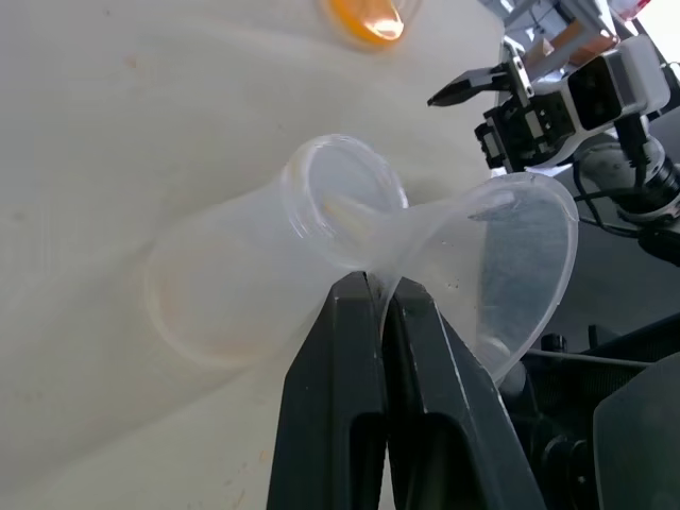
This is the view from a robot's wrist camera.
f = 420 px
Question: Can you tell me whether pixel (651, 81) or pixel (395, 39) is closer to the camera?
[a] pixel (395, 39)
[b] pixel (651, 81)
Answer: [b]

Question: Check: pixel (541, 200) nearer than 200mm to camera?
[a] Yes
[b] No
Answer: [a]

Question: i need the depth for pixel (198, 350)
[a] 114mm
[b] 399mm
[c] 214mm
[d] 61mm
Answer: [c]

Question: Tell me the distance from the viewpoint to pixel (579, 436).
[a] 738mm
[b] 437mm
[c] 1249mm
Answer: [b]

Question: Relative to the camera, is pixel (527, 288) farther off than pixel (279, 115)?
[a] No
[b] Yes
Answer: [a]

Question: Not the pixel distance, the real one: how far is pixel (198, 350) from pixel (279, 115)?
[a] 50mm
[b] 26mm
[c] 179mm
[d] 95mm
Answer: [c]

